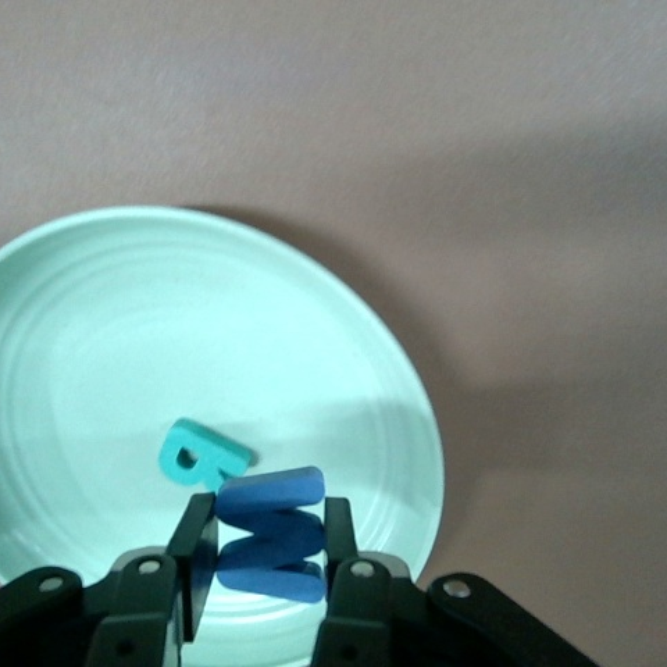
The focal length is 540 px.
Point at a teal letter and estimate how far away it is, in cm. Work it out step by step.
Position in the image: (202, 455)
Endpoints: (192, 486), (219, 432)
Apparent span = √((219 − 192)² + (486 − 432)²) = 60 px
True span ≈ 2.4 cm
Distance from the camera = focal length × true span ÷ apparent span = 540 × 2.4 ÷ 60 = 21.6 cm
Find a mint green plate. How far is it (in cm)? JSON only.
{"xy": [36, 348], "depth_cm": 21.4}
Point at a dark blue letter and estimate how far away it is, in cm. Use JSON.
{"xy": [267, 535], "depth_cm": 15.3}
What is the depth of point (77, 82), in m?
0.184
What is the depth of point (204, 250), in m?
0.188
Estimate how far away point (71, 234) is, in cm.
17.8
